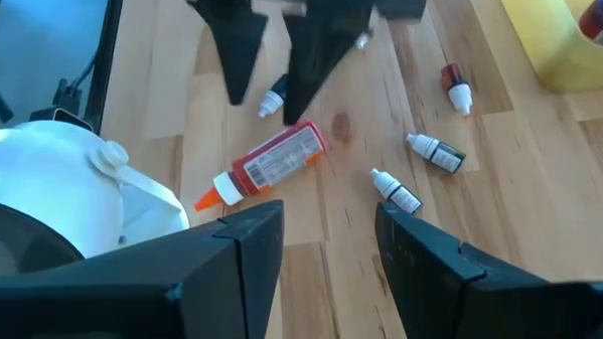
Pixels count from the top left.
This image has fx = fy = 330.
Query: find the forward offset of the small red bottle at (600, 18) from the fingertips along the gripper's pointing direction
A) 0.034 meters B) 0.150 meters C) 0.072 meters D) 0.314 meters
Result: B)
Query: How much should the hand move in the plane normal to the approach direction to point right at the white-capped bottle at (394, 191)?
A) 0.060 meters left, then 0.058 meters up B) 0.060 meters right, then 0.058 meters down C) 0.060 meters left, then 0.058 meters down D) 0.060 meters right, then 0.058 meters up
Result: B)
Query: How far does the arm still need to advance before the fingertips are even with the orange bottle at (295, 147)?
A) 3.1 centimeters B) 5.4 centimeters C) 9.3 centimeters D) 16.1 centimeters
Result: D)
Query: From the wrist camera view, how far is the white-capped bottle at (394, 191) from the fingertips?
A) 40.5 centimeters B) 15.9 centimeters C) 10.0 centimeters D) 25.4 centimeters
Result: B)
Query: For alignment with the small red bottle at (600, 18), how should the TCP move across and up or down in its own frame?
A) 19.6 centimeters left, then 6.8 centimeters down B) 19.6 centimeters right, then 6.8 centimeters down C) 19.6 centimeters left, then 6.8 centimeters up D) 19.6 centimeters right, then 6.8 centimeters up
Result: D)
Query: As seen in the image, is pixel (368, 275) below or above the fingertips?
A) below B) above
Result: A)
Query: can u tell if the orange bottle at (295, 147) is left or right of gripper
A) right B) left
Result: B)
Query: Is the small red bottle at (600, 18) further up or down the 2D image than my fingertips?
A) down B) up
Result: B)
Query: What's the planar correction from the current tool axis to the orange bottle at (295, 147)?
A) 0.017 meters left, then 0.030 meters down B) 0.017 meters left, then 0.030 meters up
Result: A)
